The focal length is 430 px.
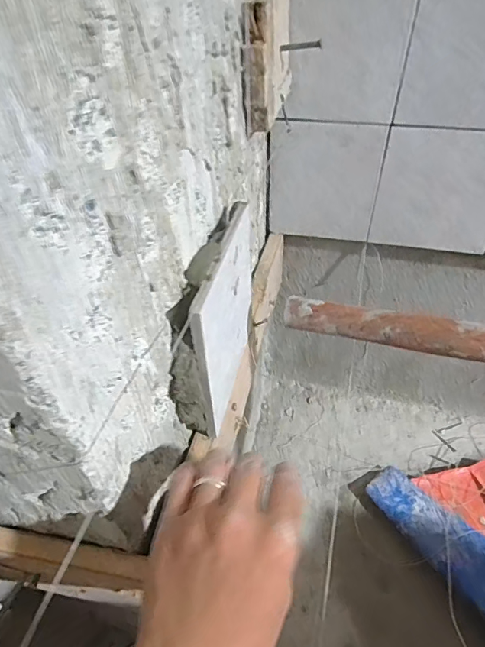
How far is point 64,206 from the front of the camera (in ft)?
0.576

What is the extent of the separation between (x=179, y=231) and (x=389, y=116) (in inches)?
13.36

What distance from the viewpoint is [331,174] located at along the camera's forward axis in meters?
0.554

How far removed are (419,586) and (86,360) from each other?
645 millimetres

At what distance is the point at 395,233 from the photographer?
1.919 feet

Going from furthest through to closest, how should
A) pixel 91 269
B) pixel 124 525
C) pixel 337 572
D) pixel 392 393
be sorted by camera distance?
pixel 392 393, pixel 337 572, pixel 124 525, pixel 91 269

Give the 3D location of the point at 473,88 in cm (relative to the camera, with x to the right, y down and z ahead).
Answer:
(23.8, -23.9, 45.9)

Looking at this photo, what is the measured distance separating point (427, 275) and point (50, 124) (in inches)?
23.29

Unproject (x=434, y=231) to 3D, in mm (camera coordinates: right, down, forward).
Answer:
(251, -118, 568)

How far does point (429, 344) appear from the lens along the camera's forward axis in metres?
0.356

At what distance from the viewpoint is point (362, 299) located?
690 millimetres

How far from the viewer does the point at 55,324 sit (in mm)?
181

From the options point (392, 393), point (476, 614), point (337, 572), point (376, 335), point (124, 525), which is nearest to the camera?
point (124, 525)

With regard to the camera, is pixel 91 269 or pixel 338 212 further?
pixel 338 212

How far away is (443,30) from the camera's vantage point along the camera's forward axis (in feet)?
1.426

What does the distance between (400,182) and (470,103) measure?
0.337 feet

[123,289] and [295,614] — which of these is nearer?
[123,289]

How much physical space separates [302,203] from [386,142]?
124 mm

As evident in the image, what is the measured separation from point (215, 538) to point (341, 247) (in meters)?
0.511

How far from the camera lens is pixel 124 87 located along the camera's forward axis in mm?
203

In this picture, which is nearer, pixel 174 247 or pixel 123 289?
pixel 123 289

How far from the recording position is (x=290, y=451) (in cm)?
79.7

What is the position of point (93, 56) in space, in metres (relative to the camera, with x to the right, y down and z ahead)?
(-0.058, -0.104, 0.175)
